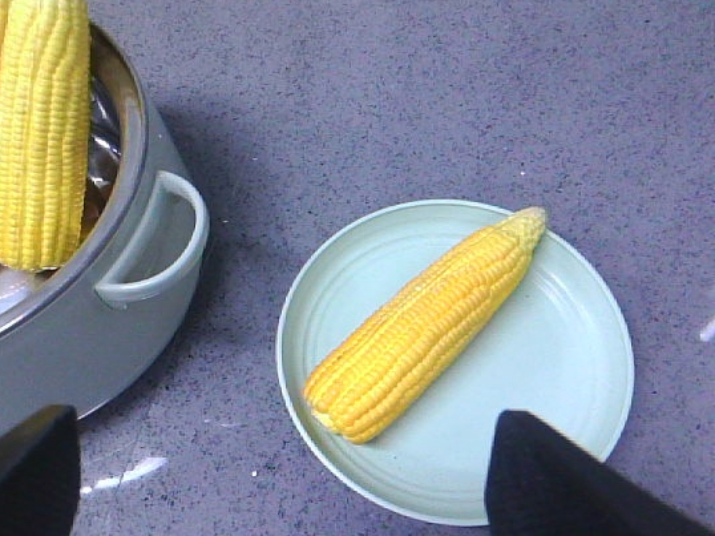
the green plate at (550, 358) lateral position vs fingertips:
153 mm to the right
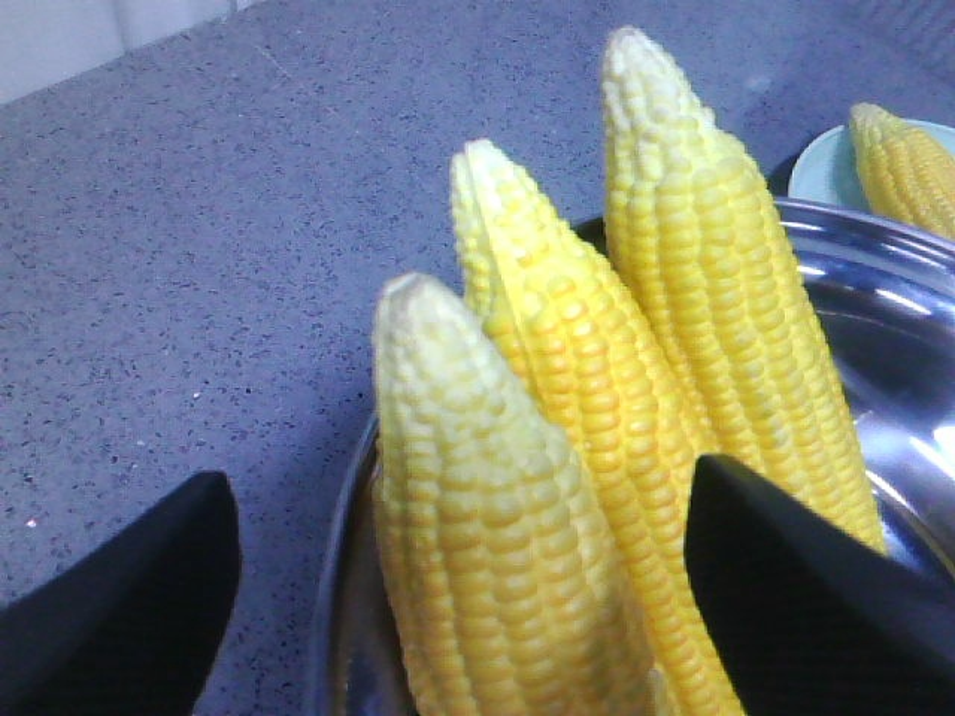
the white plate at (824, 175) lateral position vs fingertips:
213 mm to the right
